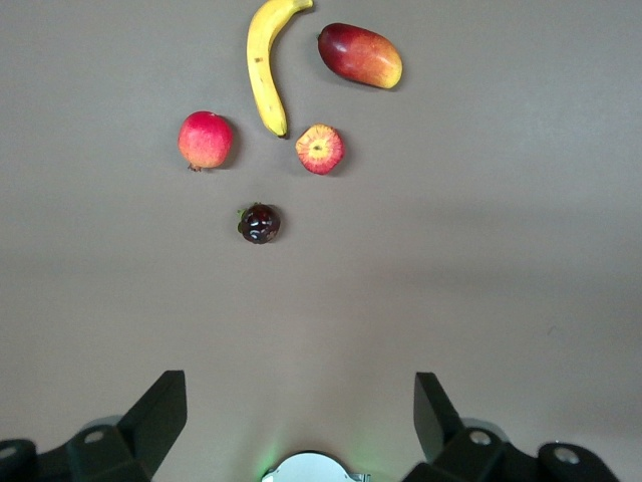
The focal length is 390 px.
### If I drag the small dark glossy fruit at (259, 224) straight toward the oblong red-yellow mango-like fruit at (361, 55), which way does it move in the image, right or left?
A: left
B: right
B

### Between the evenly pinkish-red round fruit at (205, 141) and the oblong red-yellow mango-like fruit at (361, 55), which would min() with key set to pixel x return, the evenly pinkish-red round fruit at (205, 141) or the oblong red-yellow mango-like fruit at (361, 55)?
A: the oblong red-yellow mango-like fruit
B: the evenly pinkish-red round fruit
B

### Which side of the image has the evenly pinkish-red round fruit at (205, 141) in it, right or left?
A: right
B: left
B

